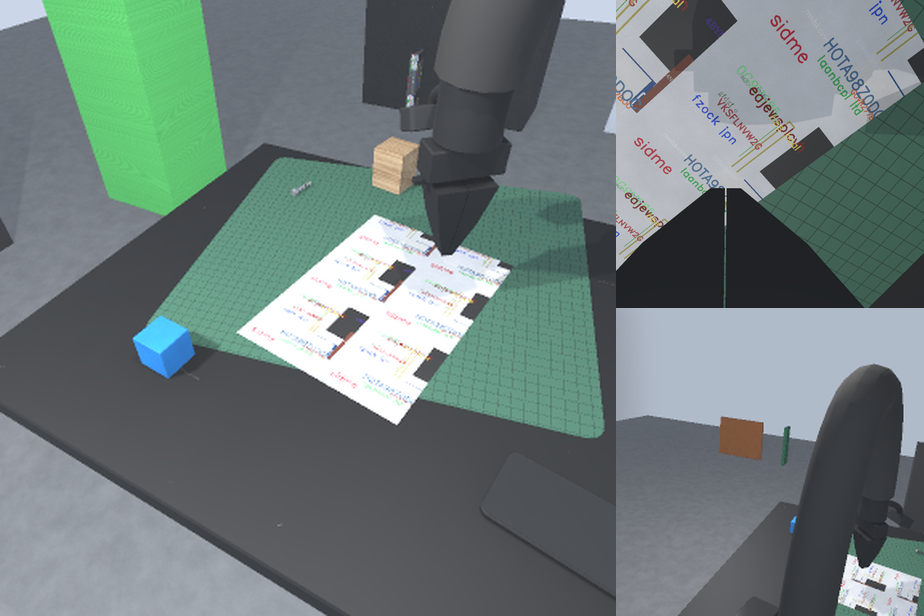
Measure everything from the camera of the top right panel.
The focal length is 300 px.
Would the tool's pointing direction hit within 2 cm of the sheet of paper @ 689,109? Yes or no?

no

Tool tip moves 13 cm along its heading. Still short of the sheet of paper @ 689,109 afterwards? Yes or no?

no

